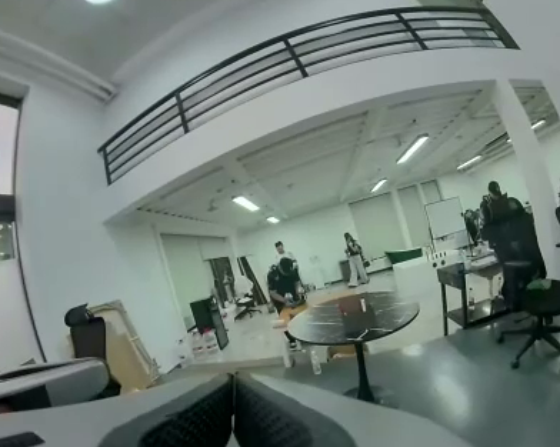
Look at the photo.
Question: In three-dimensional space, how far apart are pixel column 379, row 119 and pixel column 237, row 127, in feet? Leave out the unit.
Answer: 6.3

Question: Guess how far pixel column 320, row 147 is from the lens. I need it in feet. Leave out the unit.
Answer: 11.5

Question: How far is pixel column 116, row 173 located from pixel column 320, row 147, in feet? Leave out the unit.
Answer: 10.7

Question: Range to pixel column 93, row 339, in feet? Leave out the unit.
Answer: 3.8

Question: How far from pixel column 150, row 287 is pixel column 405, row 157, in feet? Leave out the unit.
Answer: 17.8

